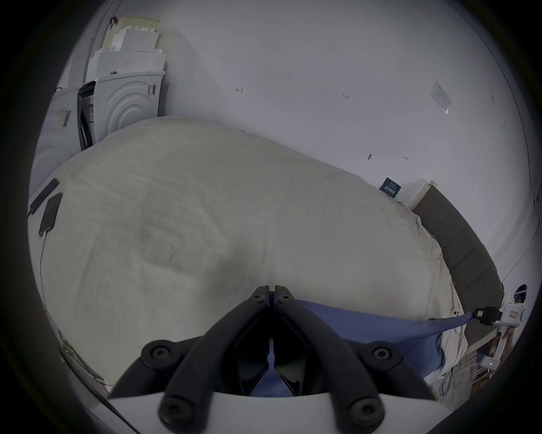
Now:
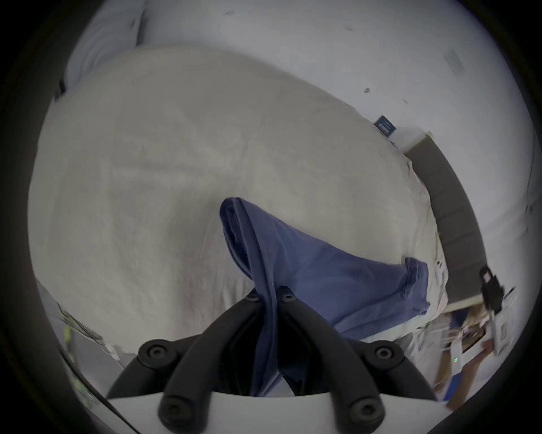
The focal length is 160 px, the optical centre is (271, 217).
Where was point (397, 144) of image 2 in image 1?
[404, 203]
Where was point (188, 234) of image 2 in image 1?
hidden
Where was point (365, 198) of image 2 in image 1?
[378, 278]
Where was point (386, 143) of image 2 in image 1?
[394, 205]
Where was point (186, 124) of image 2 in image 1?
[212, 223]
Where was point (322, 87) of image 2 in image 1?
[329, 160]
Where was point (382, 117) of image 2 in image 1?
[387, 179]
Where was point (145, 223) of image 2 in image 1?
[180, 322]
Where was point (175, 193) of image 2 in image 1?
[207, 297]
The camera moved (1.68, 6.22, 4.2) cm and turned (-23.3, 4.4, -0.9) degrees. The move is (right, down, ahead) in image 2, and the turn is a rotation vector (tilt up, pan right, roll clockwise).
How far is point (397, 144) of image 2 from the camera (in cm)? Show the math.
Match in image 1: (404, 203)
Lens distortion: too large to triangulate
Estimated depth ~ 96.1 cm
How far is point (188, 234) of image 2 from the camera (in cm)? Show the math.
Match in image 1: hidden, so can't triangulate
Estimated depth ~ 18.6 cm
